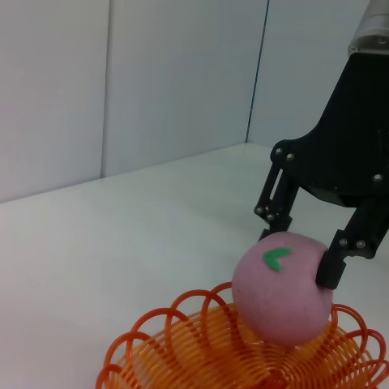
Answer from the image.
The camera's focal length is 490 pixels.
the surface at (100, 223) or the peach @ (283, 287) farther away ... The surface at (100, 223).
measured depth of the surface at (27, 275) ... 39.1 cm.
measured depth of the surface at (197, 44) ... 70.5 cm.
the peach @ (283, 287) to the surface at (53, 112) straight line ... 36.6 cm.
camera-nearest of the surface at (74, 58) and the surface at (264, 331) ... The surface at (264, 331).
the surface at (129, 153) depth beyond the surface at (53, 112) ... 11.5 cm.
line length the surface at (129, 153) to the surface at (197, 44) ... 19.1 cm.
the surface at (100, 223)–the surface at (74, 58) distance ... 18.3 cm.
